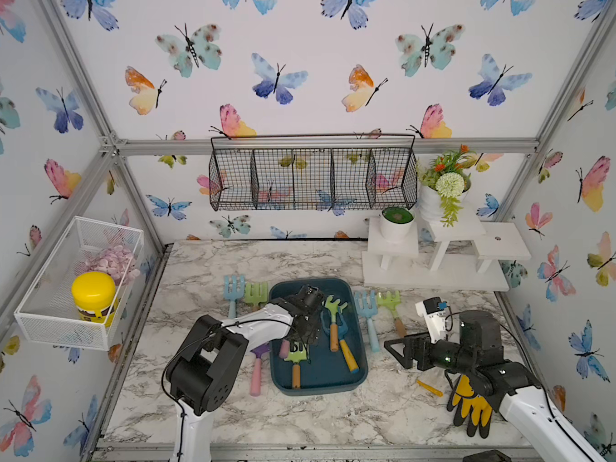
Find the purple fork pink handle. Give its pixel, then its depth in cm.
(256, 376), 91.3 cm
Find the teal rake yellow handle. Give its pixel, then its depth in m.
(353, 363), 0.927 m
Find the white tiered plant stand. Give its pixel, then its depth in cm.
(462, 255), 122.4 cm
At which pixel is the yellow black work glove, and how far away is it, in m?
(465, 405), 0.861 m
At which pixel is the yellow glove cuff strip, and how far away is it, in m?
(437, 392), 0.885 m
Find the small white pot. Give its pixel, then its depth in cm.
(396, 223), 96.5 cm
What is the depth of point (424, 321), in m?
0.713
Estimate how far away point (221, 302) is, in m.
1.089
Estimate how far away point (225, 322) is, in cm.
57.6
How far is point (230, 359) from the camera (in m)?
0.517
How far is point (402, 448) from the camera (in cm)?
83.7
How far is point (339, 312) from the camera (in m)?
1.045
